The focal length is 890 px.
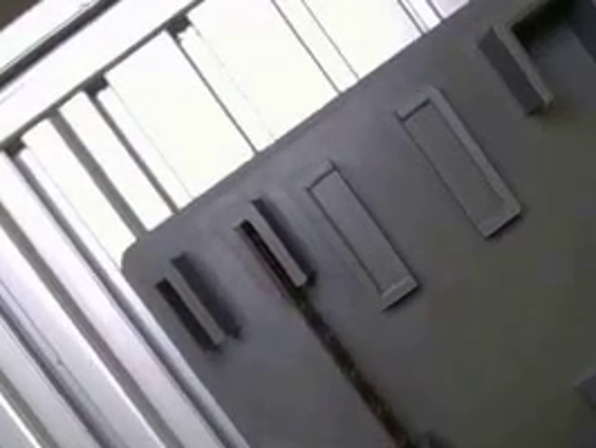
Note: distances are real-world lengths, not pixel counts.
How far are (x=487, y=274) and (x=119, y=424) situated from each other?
0.507 feet

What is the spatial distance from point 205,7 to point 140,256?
98mm

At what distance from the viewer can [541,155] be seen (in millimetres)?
328

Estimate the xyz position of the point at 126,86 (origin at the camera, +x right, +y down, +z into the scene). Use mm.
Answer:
(-65, -52, 350)

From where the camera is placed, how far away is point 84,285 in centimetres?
35.3

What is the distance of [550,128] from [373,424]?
5.15 inches

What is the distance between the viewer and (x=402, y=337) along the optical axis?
0.334 meters

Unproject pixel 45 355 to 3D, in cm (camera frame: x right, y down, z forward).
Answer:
(-9.8, 5.2, 35.6)

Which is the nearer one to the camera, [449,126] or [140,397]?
[449,126]

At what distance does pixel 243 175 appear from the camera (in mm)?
338

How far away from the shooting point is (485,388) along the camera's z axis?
33.2cm

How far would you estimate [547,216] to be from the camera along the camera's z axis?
0.328m

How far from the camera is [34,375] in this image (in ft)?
1.166

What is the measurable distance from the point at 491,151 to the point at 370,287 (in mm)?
69

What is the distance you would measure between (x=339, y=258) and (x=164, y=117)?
0.086 metres

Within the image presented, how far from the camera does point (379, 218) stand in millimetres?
333

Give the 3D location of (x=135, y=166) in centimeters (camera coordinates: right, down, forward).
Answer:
(-6.2, -2.2, 35.0)

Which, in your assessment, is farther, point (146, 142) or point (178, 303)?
point (146, 142)

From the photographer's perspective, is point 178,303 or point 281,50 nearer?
point 178,303

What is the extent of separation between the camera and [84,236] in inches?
13.89

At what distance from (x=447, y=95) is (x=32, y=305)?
17.9cm
